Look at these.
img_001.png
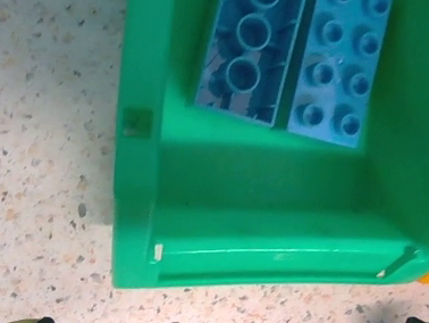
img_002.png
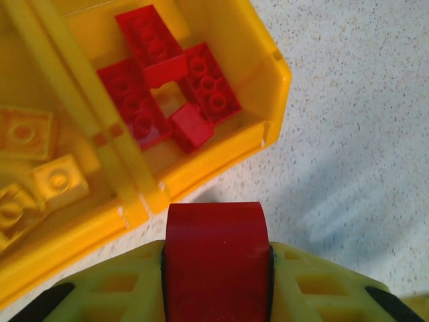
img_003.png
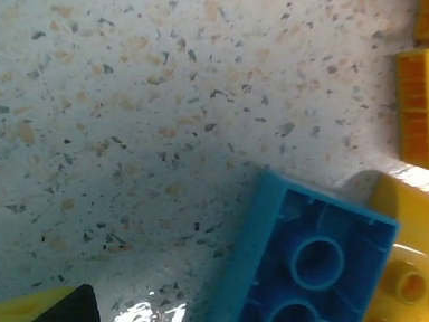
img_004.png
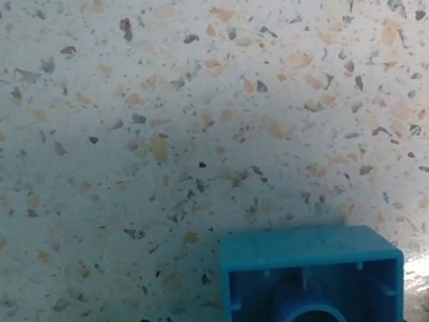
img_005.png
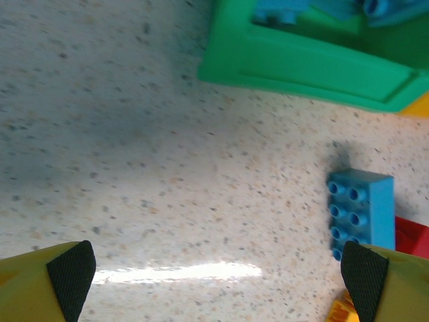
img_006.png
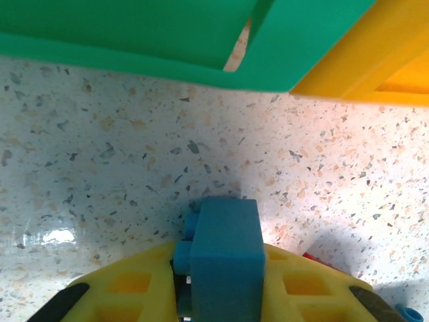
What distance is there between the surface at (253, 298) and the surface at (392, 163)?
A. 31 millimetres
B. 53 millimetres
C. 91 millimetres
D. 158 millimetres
C.
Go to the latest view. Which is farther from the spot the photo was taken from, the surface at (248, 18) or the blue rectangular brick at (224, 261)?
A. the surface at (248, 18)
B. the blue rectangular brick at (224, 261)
B.
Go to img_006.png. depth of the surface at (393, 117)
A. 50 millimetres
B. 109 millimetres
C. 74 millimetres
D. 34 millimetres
B.
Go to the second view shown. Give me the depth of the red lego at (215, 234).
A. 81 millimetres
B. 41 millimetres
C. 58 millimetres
A.
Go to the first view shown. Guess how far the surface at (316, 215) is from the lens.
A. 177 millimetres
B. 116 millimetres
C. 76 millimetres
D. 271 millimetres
A.
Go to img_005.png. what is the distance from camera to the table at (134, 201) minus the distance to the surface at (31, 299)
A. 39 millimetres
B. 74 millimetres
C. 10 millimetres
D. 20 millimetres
B.
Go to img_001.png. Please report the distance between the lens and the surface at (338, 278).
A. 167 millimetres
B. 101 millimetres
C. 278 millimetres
A.
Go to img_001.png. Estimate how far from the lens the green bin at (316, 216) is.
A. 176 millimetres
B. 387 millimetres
A.
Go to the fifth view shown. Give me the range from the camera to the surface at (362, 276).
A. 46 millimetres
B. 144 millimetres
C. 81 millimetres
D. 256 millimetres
C.
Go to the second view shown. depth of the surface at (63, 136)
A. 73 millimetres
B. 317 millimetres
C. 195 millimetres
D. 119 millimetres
C.
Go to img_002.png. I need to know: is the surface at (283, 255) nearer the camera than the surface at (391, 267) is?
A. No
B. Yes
B.
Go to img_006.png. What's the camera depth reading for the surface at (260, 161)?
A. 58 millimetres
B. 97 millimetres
B.
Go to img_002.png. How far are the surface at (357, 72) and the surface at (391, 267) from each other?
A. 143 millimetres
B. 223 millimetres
B.
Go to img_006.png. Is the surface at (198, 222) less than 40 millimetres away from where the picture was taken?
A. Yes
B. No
B.
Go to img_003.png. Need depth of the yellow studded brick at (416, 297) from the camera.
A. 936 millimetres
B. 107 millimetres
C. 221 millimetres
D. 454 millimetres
B.
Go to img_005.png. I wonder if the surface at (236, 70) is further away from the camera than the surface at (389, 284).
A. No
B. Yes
B.
